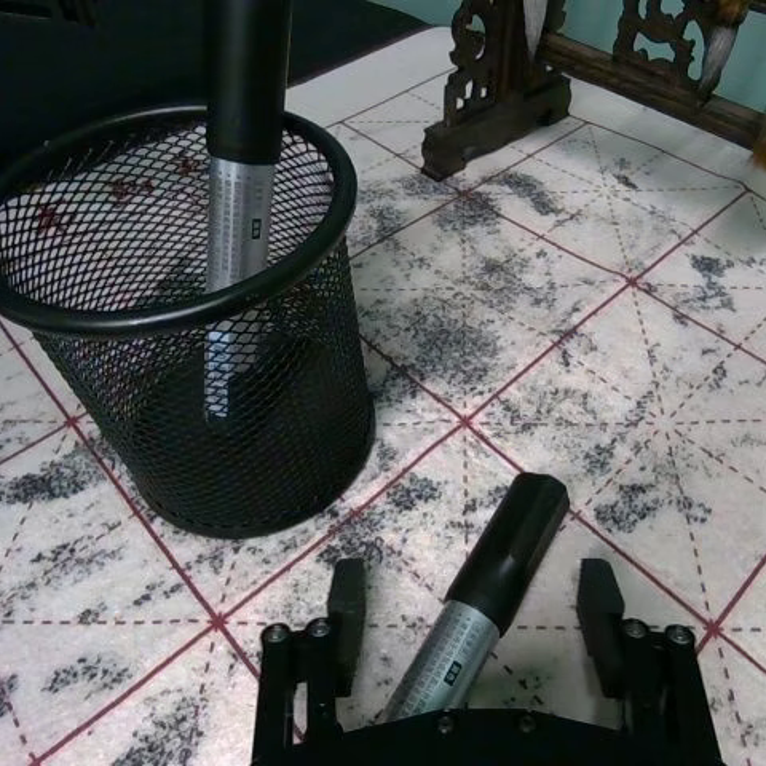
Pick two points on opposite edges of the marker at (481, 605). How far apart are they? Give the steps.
Physical size: about 1.9 cm
Edges: (451, 589), (511, 621)
Size in pixels = sqrt((511 - 451)^2 + (621 - 589)^2) = 68 px
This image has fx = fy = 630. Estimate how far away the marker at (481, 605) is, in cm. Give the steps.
Distance from the camera = focal length * physical size / size in pixels = 630 * 1.9 / 68 = 17.6 cm
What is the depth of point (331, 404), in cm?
18.2
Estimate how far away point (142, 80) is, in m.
0.401
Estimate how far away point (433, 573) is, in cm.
19.2
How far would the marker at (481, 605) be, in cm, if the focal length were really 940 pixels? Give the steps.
Distance from the camera = focal length * physical size / size in pixels = 940 * 1.9 / 68 = 26.3 cm
